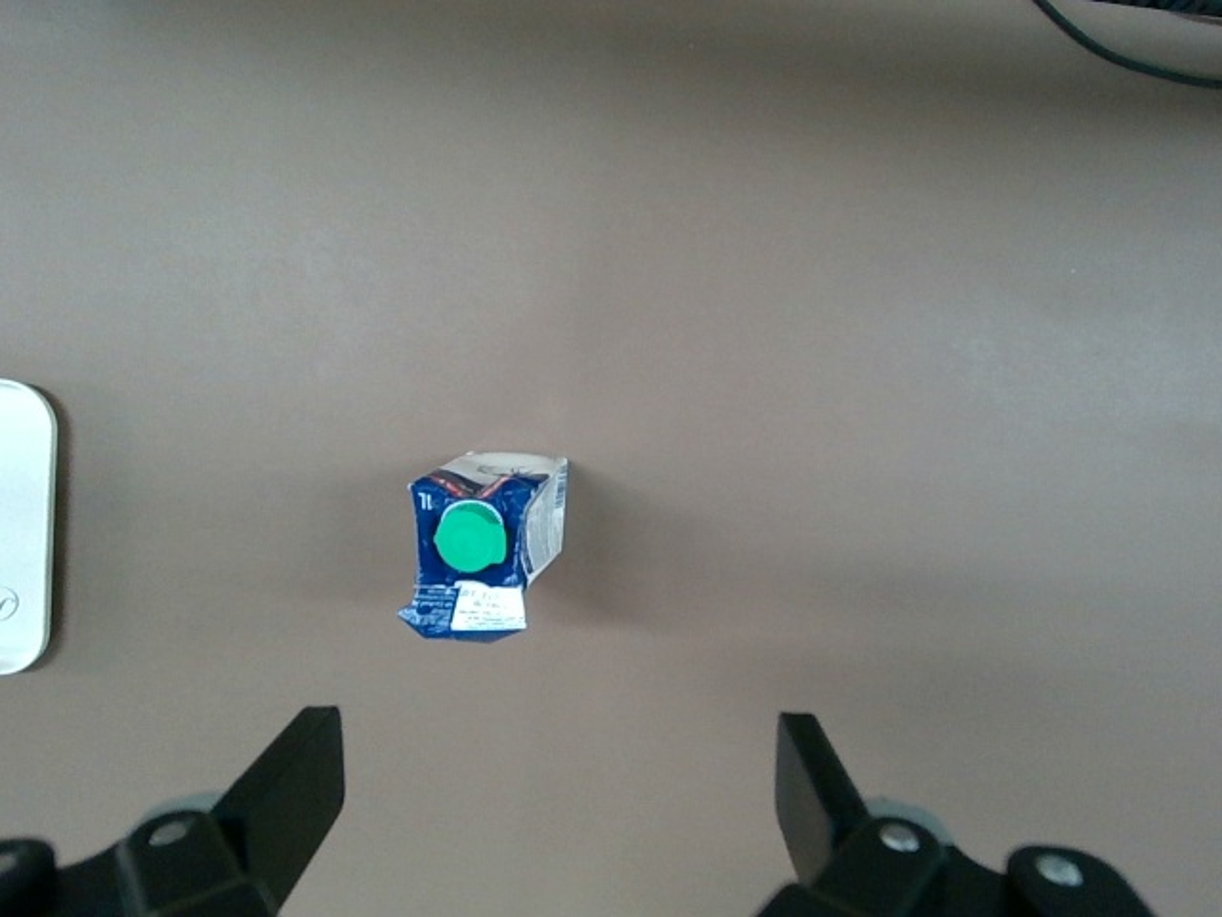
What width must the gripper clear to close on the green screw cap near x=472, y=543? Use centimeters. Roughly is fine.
I'd estimate 3cm.
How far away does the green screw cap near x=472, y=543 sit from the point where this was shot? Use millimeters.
It's about 346mm away.
